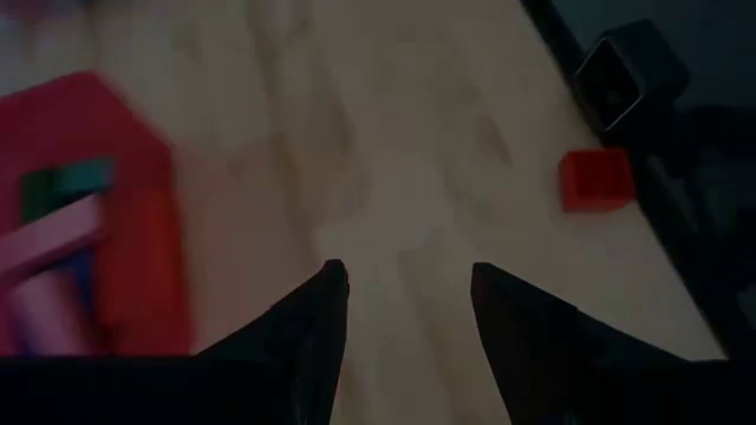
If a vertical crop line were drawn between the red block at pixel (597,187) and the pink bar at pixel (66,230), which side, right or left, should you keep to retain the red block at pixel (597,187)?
right
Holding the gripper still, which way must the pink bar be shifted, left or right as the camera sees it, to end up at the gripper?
right
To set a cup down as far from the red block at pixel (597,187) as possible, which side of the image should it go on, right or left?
left
